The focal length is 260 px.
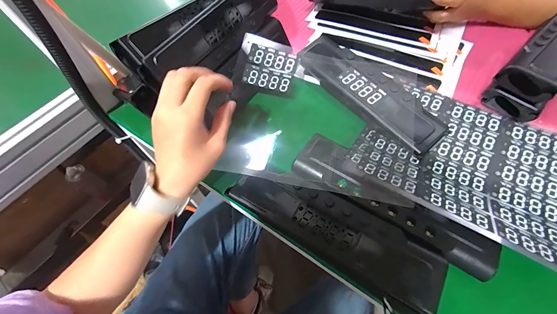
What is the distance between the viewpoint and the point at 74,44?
35.2 centimetres

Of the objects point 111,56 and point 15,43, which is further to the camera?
point 15,43

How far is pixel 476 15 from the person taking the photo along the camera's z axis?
1.602ft

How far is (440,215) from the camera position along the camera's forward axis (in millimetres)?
290

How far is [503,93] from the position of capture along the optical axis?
0.35 metres

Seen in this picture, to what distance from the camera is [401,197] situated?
0.29 metres

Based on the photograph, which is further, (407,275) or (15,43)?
(15,43)

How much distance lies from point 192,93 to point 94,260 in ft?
0.75

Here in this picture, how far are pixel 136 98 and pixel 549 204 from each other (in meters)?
0.57

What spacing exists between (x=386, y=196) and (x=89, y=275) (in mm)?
354

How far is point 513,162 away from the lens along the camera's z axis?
344mm

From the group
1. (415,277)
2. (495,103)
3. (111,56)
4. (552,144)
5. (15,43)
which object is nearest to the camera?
(415,277)

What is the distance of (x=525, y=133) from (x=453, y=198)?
0.548 feet

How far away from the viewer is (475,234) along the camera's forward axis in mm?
280

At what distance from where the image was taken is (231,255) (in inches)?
20.65

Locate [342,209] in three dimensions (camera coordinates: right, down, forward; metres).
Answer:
(0.075, 0.061, 0.300)

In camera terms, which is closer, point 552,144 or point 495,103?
point 552,144

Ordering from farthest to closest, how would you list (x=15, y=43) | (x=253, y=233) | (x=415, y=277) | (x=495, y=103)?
(x=15, y=43), (x=253, y=233), (x=495, y=103), (x=415, y=277)

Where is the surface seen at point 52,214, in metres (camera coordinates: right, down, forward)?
(-0.857, 0.218, 0.971)

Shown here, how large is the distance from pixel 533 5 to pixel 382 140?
0.38 m

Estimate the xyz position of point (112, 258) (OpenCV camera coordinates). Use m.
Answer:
(-0.191, 0.116, 0.295)

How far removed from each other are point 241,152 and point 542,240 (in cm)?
36.0

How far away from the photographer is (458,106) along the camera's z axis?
0.39m
